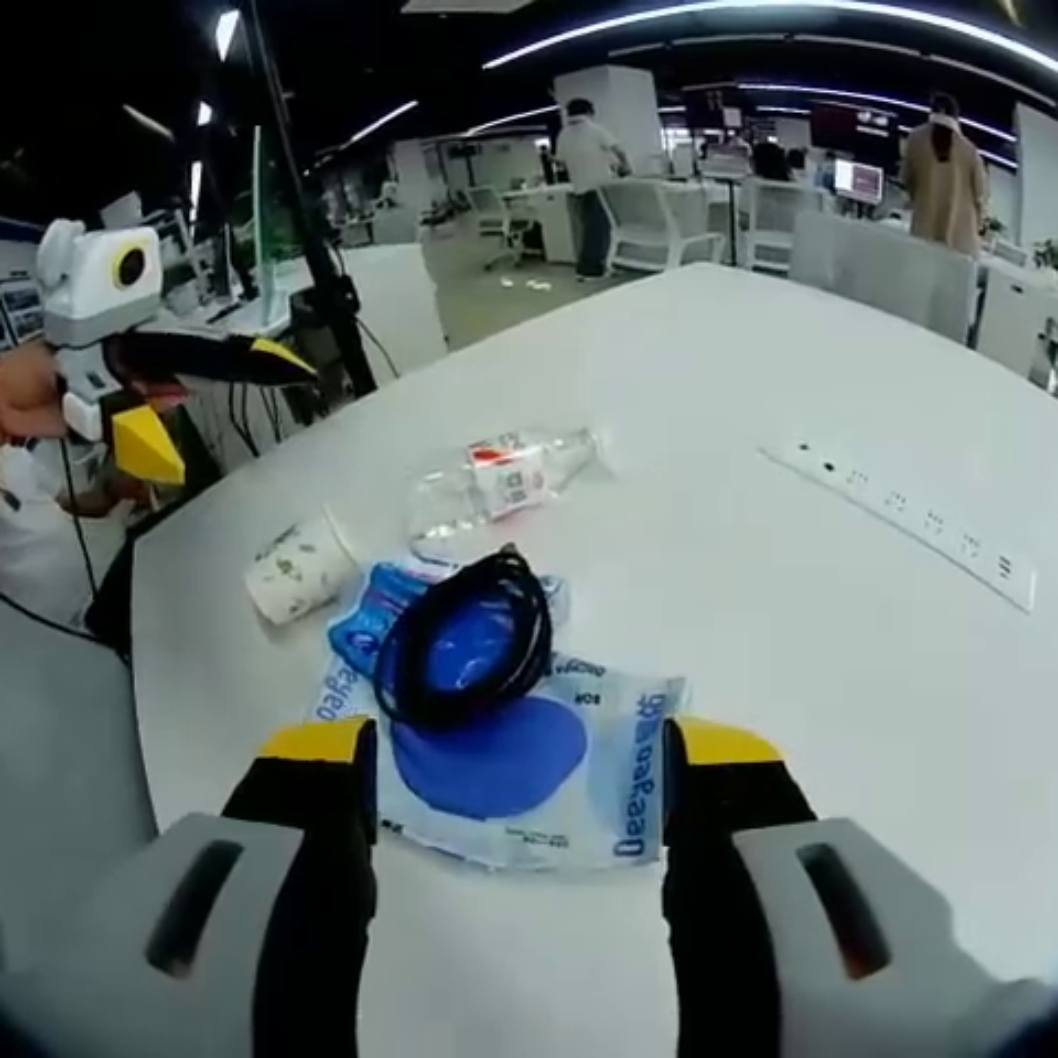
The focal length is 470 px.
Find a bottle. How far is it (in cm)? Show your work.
Location: (501, 474)
Edge pixels: (410, 511), (595, 439)
Span in pixels = sqrt((595 - 410)^2 + (511 - 439)^2) = 199 px
Actual span ≈ 15.2 cm
Depth = focal length * actual span / span in pixels = 470 * 15.2 / 199 = 35.9 cm
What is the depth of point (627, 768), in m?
0.199
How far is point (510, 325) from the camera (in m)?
2.818
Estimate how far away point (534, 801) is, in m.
0.196
